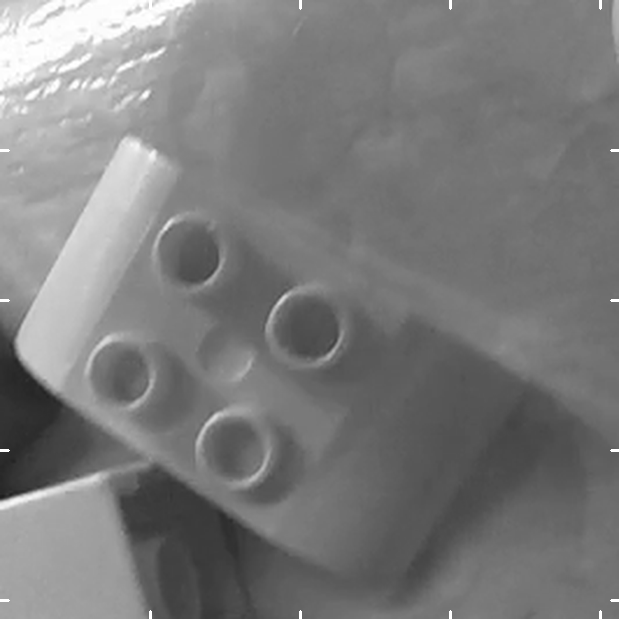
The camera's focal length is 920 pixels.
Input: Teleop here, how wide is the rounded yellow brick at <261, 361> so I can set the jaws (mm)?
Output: 31 millimetres.
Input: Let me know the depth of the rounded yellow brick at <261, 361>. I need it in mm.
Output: 105 millimetres.
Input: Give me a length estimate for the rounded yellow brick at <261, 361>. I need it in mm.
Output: 60 millimetres.
